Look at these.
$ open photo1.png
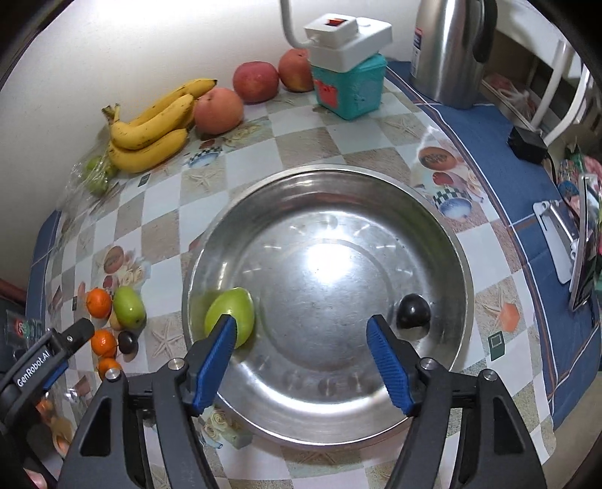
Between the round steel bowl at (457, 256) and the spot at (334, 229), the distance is 11 cm.
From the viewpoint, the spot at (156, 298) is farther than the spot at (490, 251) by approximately 4 cm.
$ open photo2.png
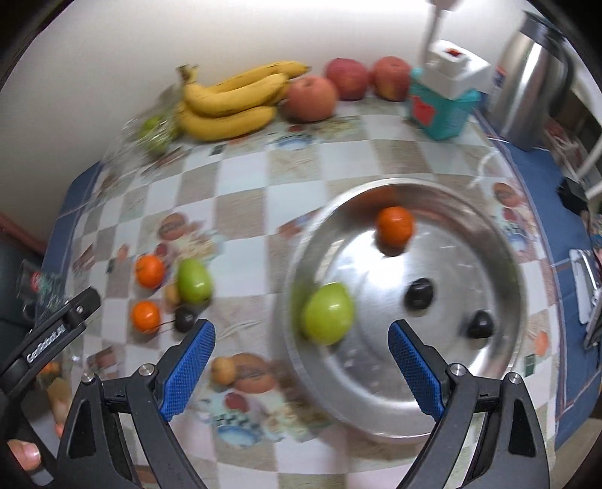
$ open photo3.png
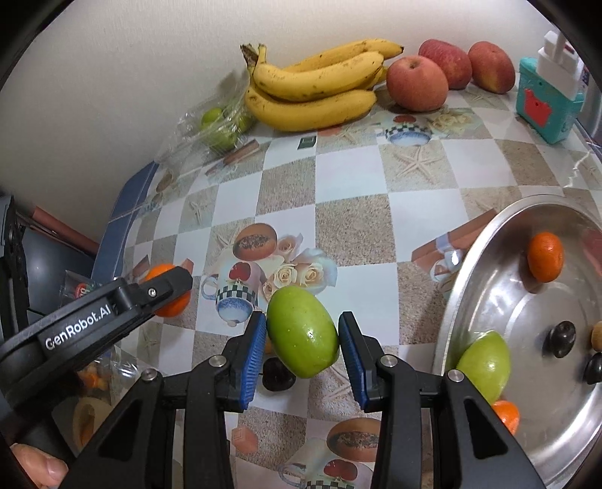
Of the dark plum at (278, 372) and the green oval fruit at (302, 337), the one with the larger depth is the dark plum.
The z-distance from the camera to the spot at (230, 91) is 31 cm.
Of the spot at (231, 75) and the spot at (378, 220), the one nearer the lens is the spot at (378, 220).
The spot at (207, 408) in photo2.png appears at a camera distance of 18 cm.
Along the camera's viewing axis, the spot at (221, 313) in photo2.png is 21 cm out.
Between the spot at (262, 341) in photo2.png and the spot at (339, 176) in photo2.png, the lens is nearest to the spot at (262, 341) in photo2.png.
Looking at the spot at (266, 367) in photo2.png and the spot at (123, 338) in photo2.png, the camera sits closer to the spot at (266, 367) in photo2.png.
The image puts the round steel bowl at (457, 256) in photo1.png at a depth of 15 cm.
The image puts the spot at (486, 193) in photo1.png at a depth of 19 cm.
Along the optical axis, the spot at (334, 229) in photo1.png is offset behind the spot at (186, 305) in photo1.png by 4 cm.
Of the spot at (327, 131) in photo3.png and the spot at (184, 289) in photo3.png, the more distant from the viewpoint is the spot at (327, 131) in photo3.png.
